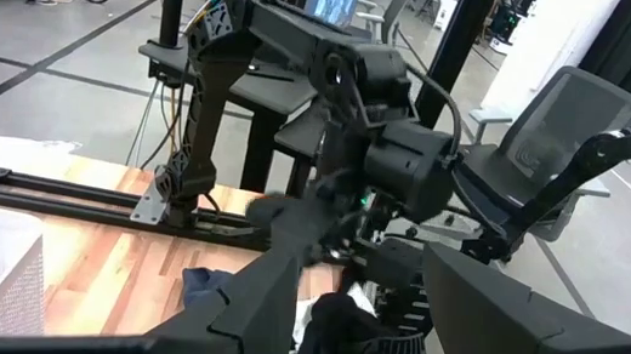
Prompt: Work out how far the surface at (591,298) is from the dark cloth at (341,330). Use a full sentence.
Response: The direct distance between the surface at (591,298) and the dark cloth at (341,330) works out to 2.47 m.

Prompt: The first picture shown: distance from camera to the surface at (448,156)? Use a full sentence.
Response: From the lens, the surface at (448,156) is about 0.33 m away.

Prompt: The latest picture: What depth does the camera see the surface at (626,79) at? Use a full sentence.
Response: The surface at (626,79) has a depth from the camera of 3.05 m.

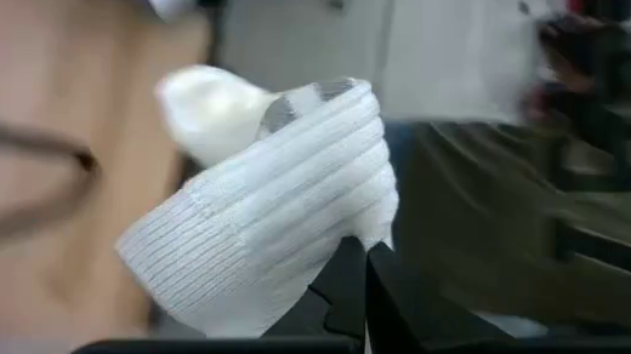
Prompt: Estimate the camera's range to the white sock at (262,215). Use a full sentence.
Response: Measured from the camera, the white sock at (262,215) is 0.11 m away.

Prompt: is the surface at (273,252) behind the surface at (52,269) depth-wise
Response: no

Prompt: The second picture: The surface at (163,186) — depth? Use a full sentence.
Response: As far as I can tell, the surface at (163,186) is 0.42 m from the camera.

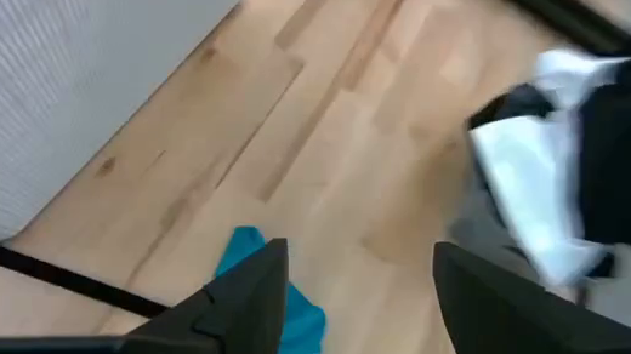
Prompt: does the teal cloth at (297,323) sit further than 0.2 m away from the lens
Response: yes

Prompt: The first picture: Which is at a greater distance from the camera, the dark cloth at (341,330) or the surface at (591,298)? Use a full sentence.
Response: Comparing how far the dark cloth at (341,330) and the surface at (591,298) are from the camera, the farther is the surface at (591,298).

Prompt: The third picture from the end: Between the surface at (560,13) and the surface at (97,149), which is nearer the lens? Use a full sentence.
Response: Of the surface at (560,13) and the surface at (97,149), the one nearer the lens is the surface at (97,149).

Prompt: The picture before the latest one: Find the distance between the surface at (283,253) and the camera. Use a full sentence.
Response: The surface at (283,253) has a depth from the camera of 0.11 m.

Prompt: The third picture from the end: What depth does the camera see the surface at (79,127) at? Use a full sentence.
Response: The surface at (79,127) is at a depth of 2.25 m.

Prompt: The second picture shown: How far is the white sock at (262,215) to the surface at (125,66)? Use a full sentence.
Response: The white sock at (262,215) and the surface at (125,66) sit about 0.35 m from each other.

